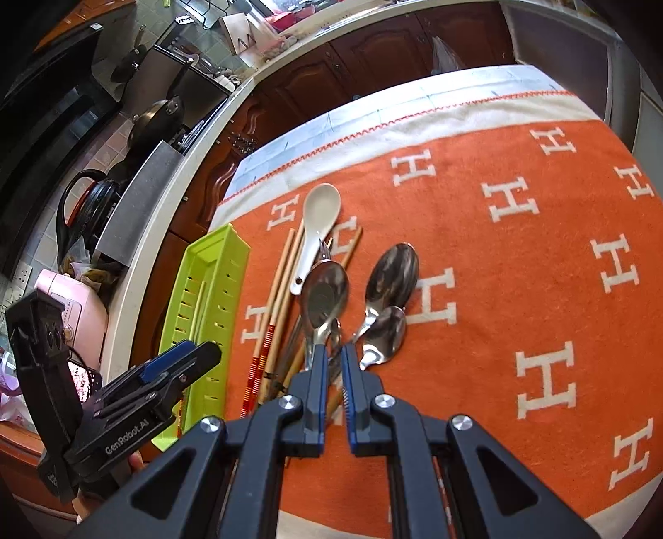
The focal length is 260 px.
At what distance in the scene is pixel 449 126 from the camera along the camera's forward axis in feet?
0.767

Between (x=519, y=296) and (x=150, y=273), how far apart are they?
21.60 inches

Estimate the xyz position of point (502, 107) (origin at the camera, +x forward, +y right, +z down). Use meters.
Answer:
(0.203, 0.214, -0.223)

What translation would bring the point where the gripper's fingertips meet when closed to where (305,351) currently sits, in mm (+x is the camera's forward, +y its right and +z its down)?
(79, -24, 19)

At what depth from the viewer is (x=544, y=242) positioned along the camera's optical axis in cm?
14.2

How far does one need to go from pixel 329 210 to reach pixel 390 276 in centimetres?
11.5

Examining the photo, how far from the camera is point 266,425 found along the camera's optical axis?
2.59 inches

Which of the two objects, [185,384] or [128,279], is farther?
[128,279]

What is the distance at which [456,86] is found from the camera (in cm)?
26.5

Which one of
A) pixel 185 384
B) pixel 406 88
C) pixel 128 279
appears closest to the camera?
pixel 185 384

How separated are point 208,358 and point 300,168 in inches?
11.70

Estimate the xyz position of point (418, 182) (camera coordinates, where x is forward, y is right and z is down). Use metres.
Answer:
(0.227, 0.086, -0.102)

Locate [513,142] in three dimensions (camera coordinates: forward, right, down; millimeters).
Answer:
(183, 189, -149)

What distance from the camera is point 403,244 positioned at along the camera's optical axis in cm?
18.1

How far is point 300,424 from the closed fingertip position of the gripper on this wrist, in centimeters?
5.9

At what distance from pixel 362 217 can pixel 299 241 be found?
0.248 ft

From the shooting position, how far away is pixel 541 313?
129 mm

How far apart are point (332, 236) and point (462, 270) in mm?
134

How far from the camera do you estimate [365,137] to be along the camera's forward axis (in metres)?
0.301

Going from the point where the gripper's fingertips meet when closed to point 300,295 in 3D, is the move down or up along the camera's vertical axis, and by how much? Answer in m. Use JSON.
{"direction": "up", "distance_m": 0.028}

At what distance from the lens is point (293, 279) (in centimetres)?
24.1

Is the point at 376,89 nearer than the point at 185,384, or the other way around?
the point at 185,384

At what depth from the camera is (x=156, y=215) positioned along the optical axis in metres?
0.410

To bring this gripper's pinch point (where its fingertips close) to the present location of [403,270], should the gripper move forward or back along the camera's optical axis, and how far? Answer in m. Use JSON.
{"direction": "forward", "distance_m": 0.048}

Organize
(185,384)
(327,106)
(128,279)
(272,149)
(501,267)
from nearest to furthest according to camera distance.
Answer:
1. (185,384)
2. (501,267)
3. (128,279)
4. (272,149)
5. (327,106)

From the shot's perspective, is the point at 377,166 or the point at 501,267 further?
the point at 377,166

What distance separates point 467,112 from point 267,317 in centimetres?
34.6
